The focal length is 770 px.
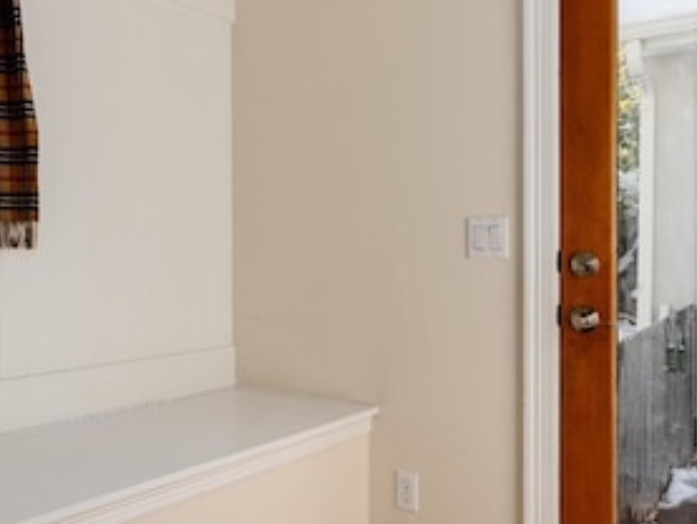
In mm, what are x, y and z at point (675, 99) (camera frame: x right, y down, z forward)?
(808, -406, 1997)

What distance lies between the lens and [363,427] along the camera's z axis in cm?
239

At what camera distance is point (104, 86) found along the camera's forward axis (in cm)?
224

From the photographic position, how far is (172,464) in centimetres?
176

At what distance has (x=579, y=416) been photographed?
208 centimetres

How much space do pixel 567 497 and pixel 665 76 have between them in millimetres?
1113

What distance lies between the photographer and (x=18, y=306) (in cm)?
202

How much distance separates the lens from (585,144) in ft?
6.77

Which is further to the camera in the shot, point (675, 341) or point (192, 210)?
point (192, 210)

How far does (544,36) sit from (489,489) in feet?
4.10

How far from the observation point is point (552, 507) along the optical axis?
2.12 meters

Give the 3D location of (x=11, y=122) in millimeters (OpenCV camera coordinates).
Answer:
(-858, -354, 1887)

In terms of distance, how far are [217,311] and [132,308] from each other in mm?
381

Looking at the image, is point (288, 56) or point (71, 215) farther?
point (288, 56)

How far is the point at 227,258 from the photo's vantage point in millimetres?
2694

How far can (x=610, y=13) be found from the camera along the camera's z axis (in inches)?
79.8

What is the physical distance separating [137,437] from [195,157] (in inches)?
38.9

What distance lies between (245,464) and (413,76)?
1210 mm

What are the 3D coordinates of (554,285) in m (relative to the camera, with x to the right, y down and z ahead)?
(0.54, 0.06, 2.10)

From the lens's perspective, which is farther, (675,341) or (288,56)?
(288,56)

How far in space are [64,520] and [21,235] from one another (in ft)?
2.59
